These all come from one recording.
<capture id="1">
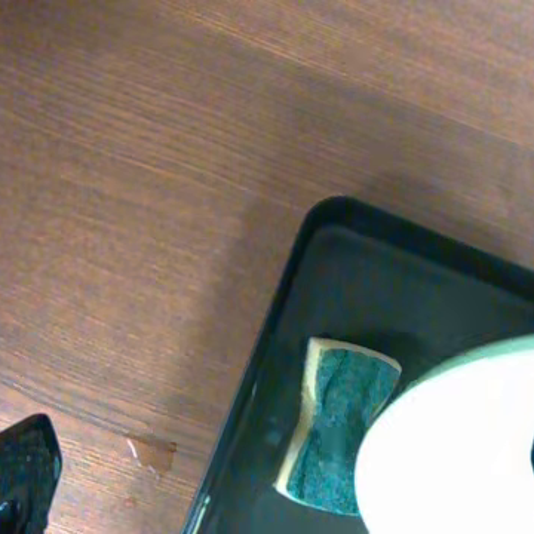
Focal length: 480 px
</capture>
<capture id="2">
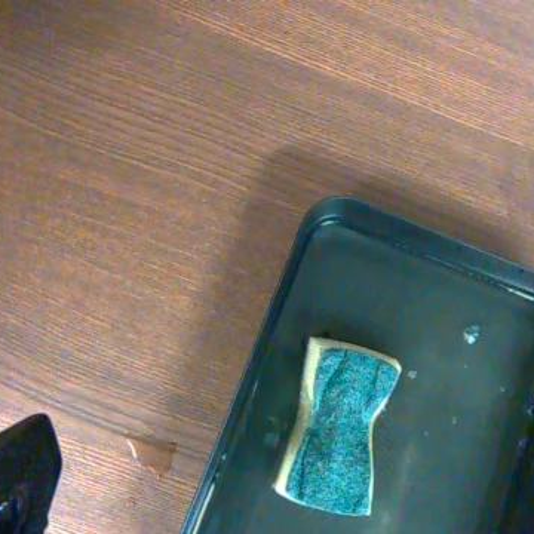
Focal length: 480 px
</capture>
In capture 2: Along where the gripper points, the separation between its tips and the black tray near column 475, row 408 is 167 millimetres.
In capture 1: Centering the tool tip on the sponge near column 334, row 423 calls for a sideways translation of 20 millimetres to the right.
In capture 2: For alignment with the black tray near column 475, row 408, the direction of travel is right.
